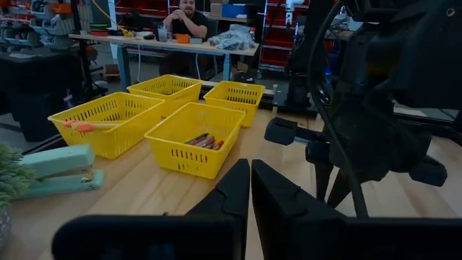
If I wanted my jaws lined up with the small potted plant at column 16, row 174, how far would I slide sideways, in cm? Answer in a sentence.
For the fingers to line up with the small potted plant at column 16, row 174, the hand should shift 20 cm to the left.
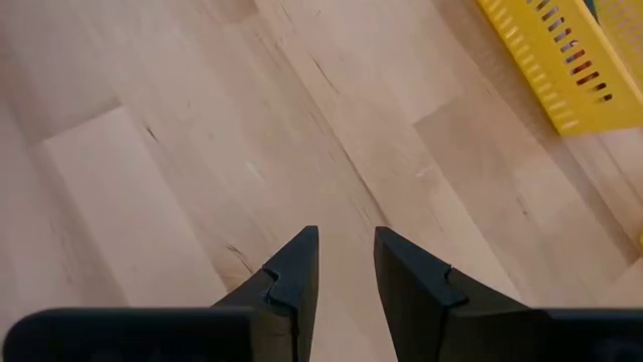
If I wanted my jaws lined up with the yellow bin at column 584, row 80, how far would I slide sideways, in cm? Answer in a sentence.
For the fingers to line up with the yellow bin at column 584, row 80, the hand should shift 14 cm to the right.
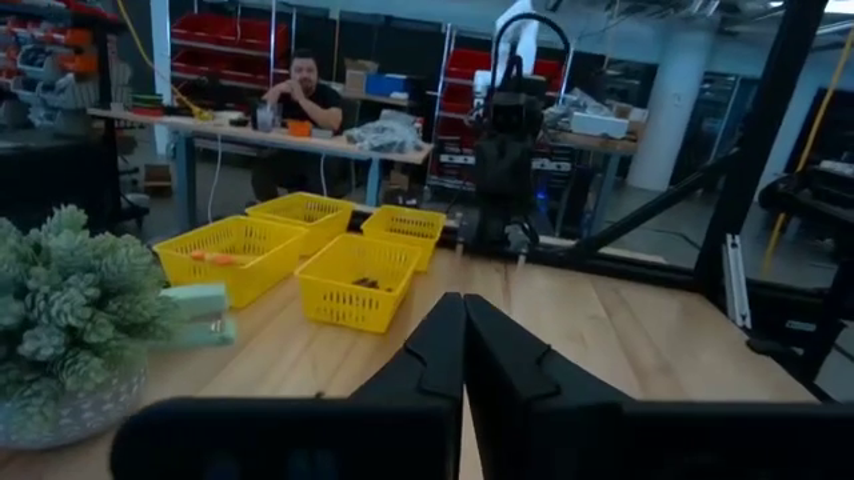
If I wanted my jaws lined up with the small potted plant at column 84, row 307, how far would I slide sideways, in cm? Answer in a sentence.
For the fingers to line up with the small potted plant at column 84, row 307, the hand should shift 21 cm to the left.
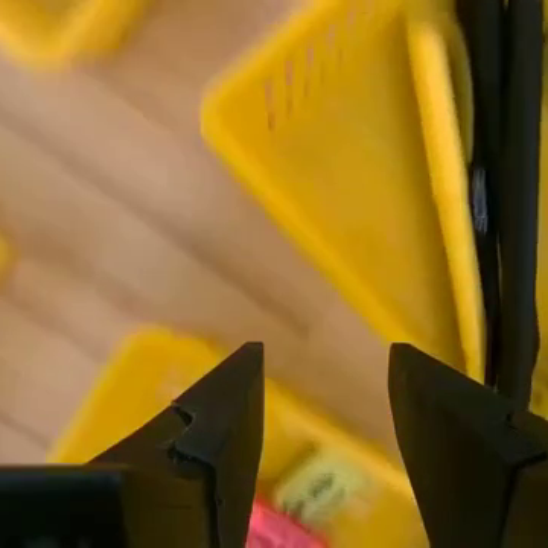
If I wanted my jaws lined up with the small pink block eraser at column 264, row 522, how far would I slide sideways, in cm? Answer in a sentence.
For the fingers to line up with the small pink block eraser at column 264, row 522, the hand should shift 2 cm to the left.
